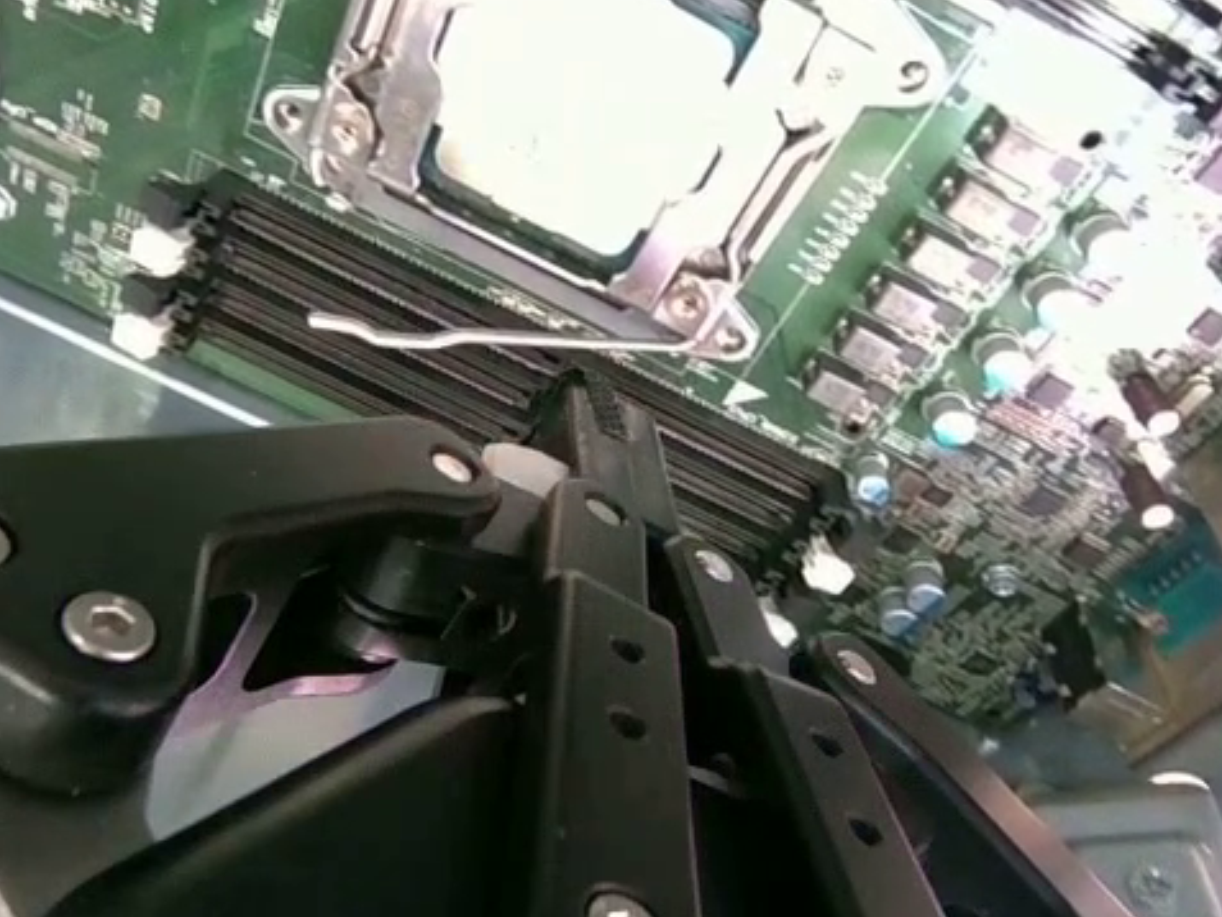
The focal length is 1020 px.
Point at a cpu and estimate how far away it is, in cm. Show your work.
Pixel: (585, 106)
Opposite edges: (449, 35), (703, 162)
Span in the image = sqrt((703 - 449)**2 + (162 - 35)**2) = 284 px
True span ~ 4.8 cm
Depth = focal length * true span / span in the image = 1020 * 4.8 / 284 = 17.2 cm
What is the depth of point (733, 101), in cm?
16.8
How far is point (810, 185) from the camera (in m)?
0.181
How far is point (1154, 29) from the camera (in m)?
0.155
